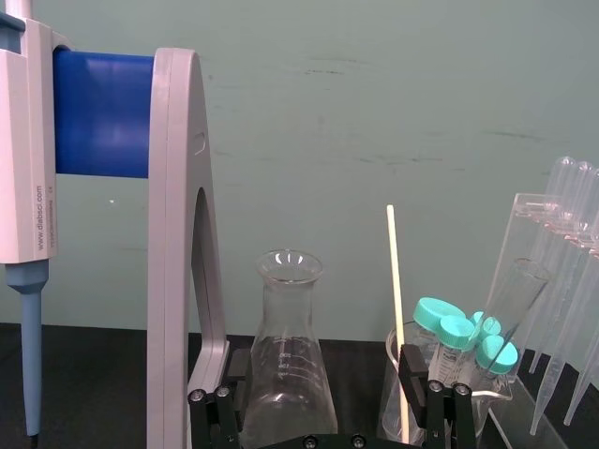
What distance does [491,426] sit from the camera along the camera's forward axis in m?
0.308

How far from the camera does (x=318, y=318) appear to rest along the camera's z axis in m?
0.672

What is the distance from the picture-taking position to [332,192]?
60.3 cm

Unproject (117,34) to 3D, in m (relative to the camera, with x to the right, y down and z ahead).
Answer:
(-0.267, -0.279, 0.545)

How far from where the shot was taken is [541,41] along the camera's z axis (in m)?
0.534

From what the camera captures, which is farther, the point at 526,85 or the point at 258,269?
the point at 526,85

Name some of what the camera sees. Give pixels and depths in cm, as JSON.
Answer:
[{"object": "thin cream stick", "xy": [397, 310], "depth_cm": 26.6}]

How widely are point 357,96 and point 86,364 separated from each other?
1.590 feet

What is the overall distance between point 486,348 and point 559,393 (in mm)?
210

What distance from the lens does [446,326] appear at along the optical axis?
22.8 centimetres

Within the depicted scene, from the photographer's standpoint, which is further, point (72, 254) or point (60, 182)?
point (72, 254)

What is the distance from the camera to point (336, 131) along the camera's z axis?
0.574 meters

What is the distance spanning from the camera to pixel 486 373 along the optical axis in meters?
0.223

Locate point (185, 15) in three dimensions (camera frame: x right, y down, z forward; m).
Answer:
(-0.164, -0.301, 0.534)

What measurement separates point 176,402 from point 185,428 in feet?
0.067

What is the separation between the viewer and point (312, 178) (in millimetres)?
597

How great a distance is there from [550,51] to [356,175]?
33.4cm

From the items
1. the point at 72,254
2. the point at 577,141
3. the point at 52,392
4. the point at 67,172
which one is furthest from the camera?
the point at 72,254
